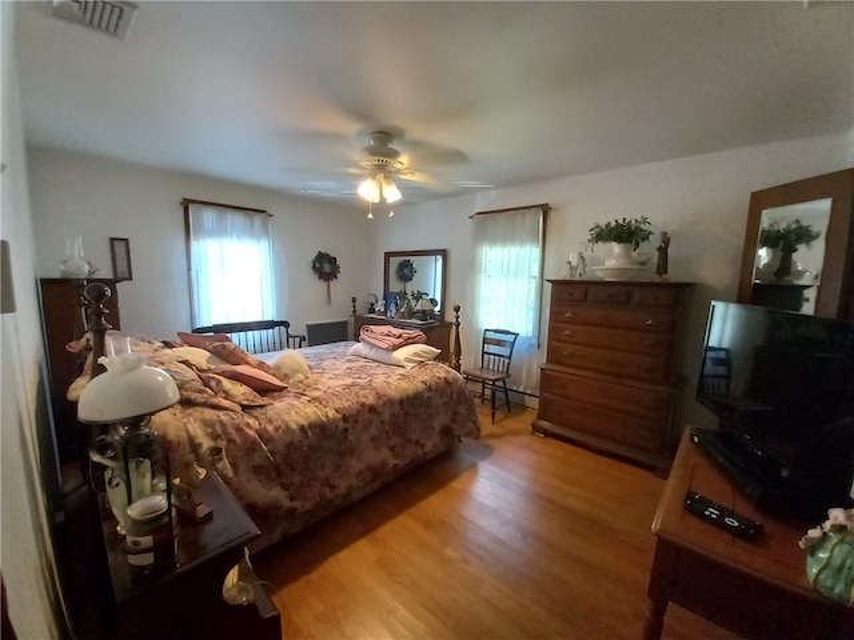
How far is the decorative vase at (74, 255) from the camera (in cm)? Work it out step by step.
Edge pixels: (76, 236), (76, 278)
Actual size parallel to the image plane ~ 30.7 cm
Size in the image = 278 - 236 = 42 px
Focal length ~ 340 px
Distance = focal length * actual size / size in the image = 340 * 30.7 / 42 = 248.5 cm
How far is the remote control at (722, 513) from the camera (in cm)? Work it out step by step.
Edge pixels: (684, 499), (760, 535)
Actual size parallel to the image plane ~ 27.5 cm
Size in the image = sqrt((760 - 684)**2 + (535 - 499)**2) = 84 px
Distance = focal length * actual size / size in the image = 340 * 27.5 / 84 = 111.3 cm
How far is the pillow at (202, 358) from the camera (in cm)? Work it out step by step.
Edge pixels: (170, 350), (227, 364)
Actual size parallel to the image plane ~ 34.1 cm
Size in the image = sqrt((227 - 170)**2 + (364 - 350)**2) = 59 px
Distance = focal length * actual size / size in the image = 340 * 34.1 / 59 = 196.5 cm
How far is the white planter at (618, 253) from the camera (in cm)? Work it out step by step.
Edge pixels: (604, 261), (636, 261)
Actual size parallel to the image plane ~ 25.3 cm
Size in the image = 636 - 604 = 32 px
Distance = focal length * actual size / size in the image = 340 * 25.3 / 32 = 268.8 cm
